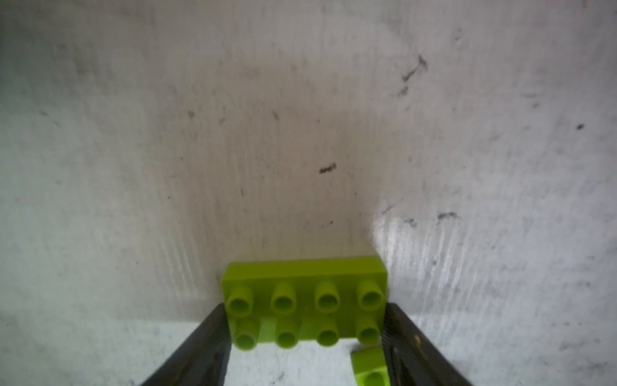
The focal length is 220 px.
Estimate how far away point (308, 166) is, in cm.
7.5
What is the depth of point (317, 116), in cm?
7.0
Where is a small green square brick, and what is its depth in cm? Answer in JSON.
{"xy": [369, 366], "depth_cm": 9.8}
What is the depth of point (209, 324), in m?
0.079
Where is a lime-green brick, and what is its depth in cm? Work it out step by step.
Position in the image: (294, 300)
Endpoints: (225, 307), (386, 299)
Size in pixels = sqrt((386 - 225)**2 + (307 - 299)**2) = 161 px
True size ~ 5.9 cm
Depth = focal length * true size / size in pixels = 220 * 5.9 / 161 = 8.1 cm
